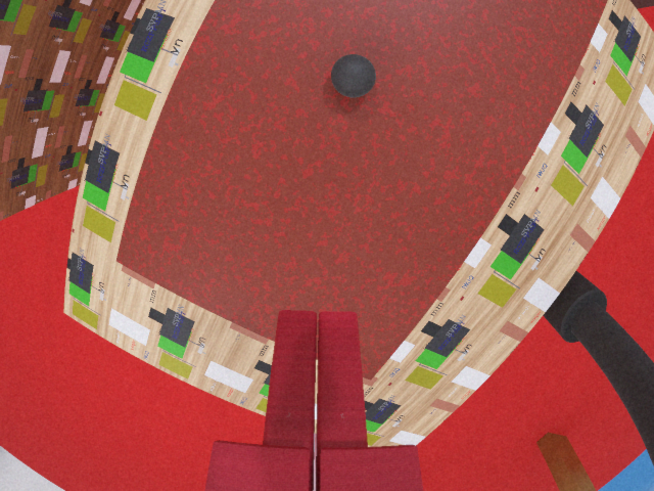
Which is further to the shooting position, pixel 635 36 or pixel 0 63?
pixel 0 63

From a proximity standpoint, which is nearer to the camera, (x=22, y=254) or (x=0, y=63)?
(x=0, y=63)

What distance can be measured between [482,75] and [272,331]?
37.1cm

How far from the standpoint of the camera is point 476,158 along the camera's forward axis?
31.7 cm

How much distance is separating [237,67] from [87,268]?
31.7 centimetres

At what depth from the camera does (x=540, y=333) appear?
4.233 ft

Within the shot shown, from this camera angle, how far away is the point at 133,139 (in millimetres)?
309

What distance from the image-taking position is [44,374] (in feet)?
4.80

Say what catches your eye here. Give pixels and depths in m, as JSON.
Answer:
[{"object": "ball", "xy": [353, 76], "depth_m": 0.254}]

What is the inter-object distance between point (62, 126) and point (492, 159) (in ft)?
2.56

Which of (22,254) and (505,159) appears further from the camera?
(22,254)

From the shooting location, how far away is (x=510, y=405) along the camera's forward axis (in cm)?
147.4

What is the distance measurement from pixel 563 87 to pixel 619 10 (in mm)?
164

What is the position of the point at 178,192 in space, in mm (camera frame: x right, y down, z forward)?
(-158, -56, 332)

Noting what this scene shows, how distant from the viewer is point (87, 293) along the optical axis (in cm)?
38.3

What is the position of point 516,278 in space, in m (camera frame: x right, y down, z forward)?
(0.234, 0.041, 0.371)

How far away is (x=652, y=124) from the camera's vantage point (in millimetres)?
286

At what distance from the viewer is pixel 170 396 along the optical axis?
1439 mm
